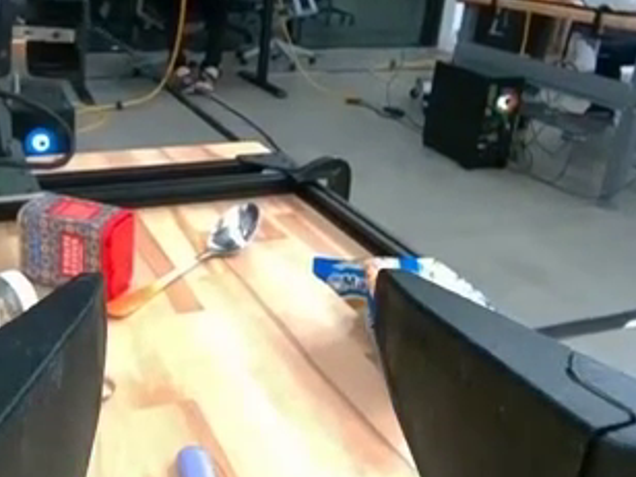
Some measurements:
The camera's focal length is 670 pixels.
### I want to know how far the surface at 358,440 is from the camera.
42 centimeters

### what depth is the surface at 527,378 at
7 centimeters

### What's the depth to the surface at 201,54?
470 centimeters

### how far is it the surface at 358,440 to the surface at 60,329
36 centimeters

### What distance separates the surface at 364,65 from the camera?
554 centimeters

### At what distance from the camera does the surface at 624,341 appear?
231 centimeters

